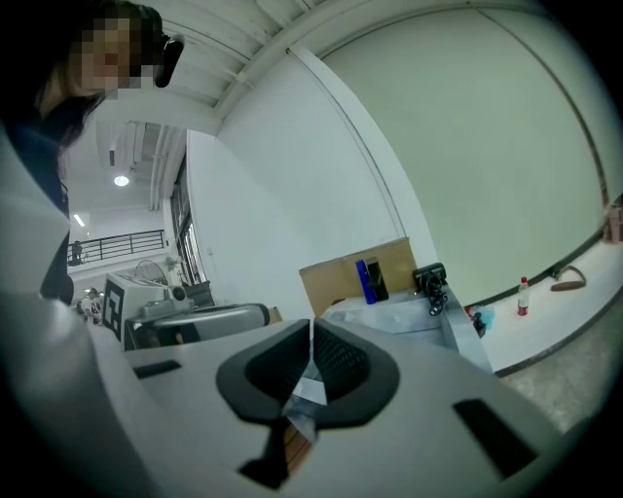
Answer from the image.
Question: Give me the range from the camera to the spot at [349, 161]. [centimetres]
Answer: 62

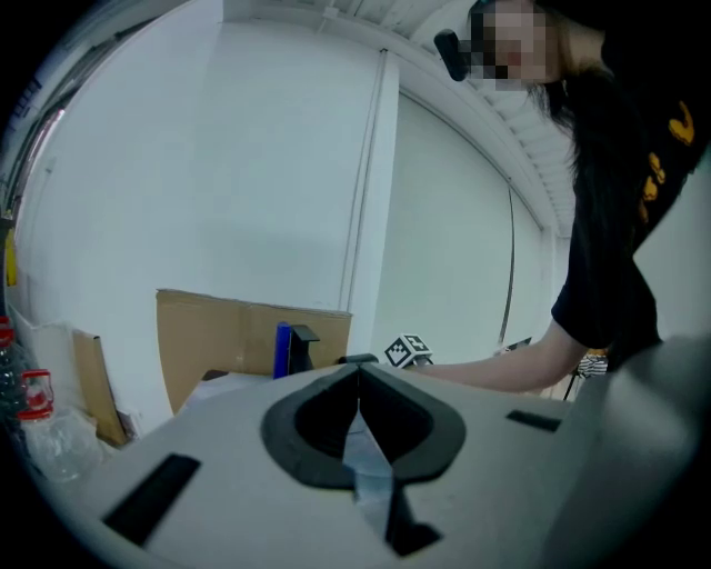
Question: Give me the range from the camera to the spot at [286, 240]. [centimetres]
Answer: 47

